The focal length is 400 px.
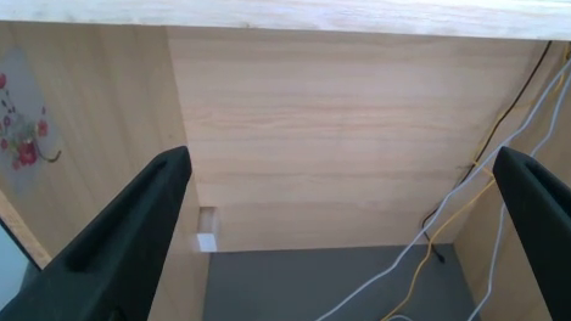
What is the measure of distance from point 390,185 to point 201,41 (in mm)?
541

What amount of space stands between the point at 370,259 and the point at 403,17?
3.227 ft

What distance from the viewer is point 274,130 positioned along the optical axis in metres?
0.808

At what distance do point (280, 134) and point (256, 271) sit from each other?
1.412 ft

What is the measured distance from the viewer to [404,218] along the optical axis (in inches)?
41.23

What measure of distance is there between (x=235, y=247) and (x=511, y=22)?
0.982 m

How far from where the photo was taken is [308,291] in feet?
3.390

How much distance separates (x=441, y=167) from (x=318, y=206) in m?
0.307

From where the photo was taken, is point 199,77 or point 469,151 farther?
point 469,151

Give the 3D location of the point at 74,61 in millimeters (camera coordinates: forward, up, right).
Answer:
(357, 83, -178)

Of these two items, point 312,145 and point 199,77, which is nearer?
point 199,77

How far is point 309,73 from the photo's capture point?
720mm

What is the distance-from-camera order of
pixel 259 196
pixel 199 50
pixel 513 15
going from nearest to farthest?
pixel 513 15 < pixel 199 50 < pixel 259 196

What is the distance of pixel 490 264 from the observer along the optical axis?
954mm

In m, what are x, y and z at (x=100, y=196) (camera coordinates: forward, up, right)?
(0.408, -0.036, -0.182)

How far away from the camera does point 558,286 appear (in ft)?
0.313

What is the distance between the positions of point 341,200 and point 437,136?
273 millimetres

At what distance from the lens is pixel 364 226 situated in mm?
1063

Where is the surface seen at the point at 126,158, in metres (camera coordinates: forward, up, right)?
(0.474, 0.001, -0.182)

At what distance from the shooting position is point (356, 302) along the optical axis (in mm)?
1018

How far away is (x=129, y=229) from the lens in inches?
3.81

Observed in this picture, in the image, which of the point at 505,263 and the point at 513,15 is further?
the point at 505,263

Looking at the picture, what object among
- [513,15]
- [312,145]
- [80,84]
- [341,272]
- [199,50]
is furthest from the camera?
[341,272]
